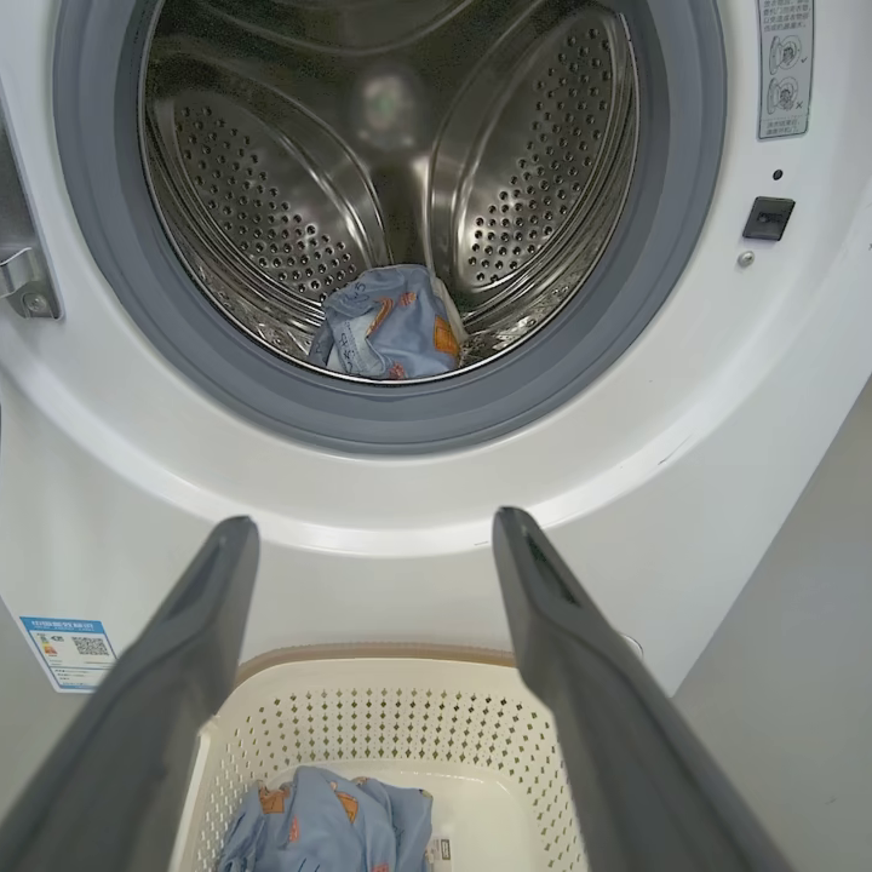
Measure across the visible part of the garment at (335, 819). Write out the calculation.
Actual size ≈ 14.2 cm
Endpoints: (235, 819), (430, 819)
Apparent size = 430 - 235 = 195 px
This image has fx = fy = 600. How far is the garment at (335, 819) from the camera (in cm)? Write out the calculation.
Distance = focal length * actual size / apparent size = 600 * 14.2 / 195 = 43.7 cm
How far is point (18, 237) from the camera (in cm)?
29.5
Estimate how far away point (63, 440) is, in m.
0.355
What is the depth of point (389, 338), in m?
0.460
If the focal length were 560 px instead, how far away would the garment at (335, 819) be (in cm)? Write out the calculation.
Distance = focal length * actual size / apparent size = 560 * 14.2 / 195 = 40.8 cm
